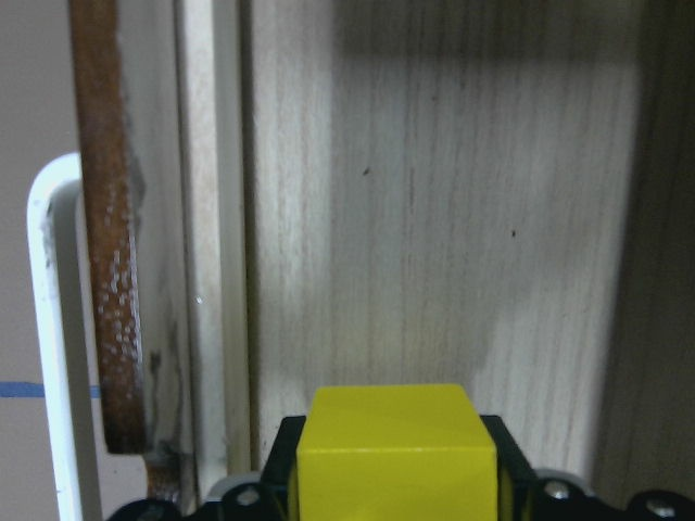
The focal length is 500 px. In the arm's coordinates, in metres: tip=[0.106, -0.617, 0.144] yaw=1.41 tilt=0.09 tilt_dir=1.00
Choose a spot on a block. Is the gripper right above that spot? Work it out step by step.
Block: pixel (390, 445)
Spot straight below the gripper: (389, 442)
Offset right in the picture ≈ -0.003 m
Offset up in the picture ≈ 0.015 m
Picture right, in the arm's axes = (cos(yaw), sin(yaw)) = (cos(1.41), sin(1.41)) = (0.160, 0.987)
Picture up, in the arm's axes = (-sin(yaw), cos(yaw)) = (-0.987, 0.160)
Move = offset right × picture right + offset up × picture up = -0.003 × (0.160, 0.987) + 0.015 × (-0.987, 0.160) = (-0.015, -0.001) m
New position = tip + move = (0.106, -0.617) + (-0.015, -0.001) = (0.091, -0.618) m
Length of the move = √((-0.015)² + (-0.001)²) = 0.015 m
Lined up (within 0.02 m)? 0.015 < 0.02, so yes
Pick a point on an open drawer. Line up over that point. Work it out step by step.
Open drawer: pixel (433, 217)
Spot straight below the gripper: (389, 442)
Offset right in the picture ≈ 0.019 m
Offset up in the picture ≈ 0.070 m
Picture right, in the arm's axes = (cos(yaw), sin(yaw)) = (cos(1.41), sin(1.41)) = (0.160, 0.987)
Picture up, in the arm's axes = (-sin(yaw), cos(yaw)) = (-0.987, 0.160)
Move = offset right × picture right + offset up × picture up = 0.019 × (0.160, 0.987) + 0.070 × (-0.987, 0.160) = (-0.066, 0.030) m
New position = tip + move = (0.106, -0.617) + (-0.066, 0.030) = (0.040, -0.587) m
Length of the move = √((-0.066)² + 0.030²) = 0.072 m
Lined up to begin with (within 0.02 m)? 0.072 ≥ 0.02, so no
